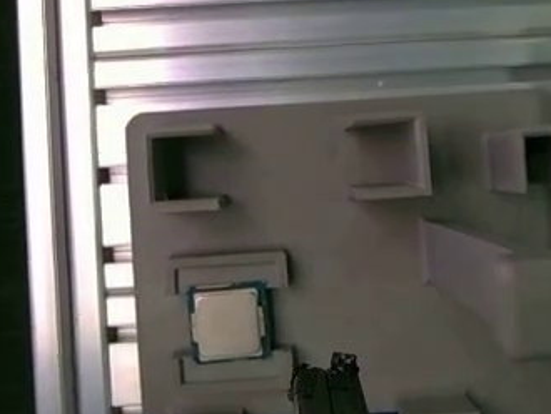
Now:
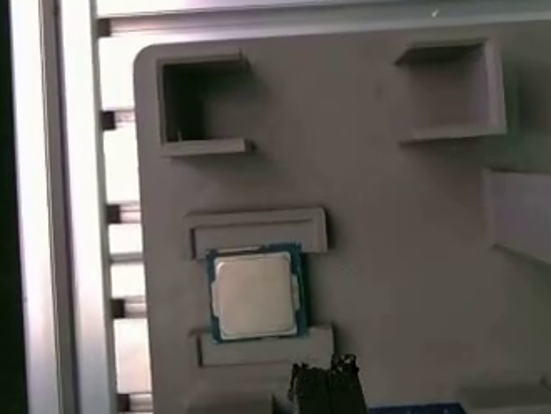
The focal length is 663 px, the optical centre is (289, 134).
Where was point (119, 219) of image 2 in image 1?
[113, 259]
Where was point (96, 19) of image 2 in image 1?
[93, 89]
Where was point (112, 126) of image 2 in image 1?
[107, 179]
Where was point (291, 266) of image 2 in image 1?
[258, 300]
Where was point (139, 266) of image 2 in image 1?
[130, 298]
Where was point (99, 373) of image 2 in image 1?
[96, 388]
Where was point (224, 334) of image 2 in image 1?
[202, 356]
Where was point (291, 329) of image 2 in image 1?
[258, 352]
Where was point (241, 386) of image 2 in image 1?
[216, 399]
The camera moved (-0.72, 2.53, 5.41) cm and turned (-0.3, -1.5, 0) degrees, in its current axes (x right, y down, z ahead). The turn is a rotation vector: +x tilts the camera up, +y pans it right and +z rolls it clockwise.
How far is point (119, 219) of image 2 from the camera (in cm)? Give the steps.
Match in image 1: (113, 259)
Lens distortion: small
Corrected for the turn = (113, 259) rotated by (0.3, 1.5, 0) degrees = (132, 255)
Shift in y = 255 - 219 = 36 px
Pixels from centre = 255 - 134 = 121 px
Depth = (focal length * move down - pixels from centre * move ahead) / shift = (663 * 2.53 - 121 * 5.41) / 36 = (1677.39 - 654.61) / 36 = 1022.78 / 36 = 28.4 cm
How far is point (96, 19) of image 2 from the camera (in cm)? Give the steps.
Match in image 1: (93, 89)
Lens distortion: small
Corrected for the turn = (93, 89) rotated by (0.3, 1.5, 0) degrees = (112, 86)
Shift in y = 86 - 19 = 67 px
Pixels from centre = 86 - 134 = -48 px
Depth = (focal length * move down - pixels from centre * move ahead) / shift = (663 * 2.53 - (-48) * 5.41) / 67 = (1677.39 - (-259.68)) / 67 = 1937.07 / 67 = 28.9 cm
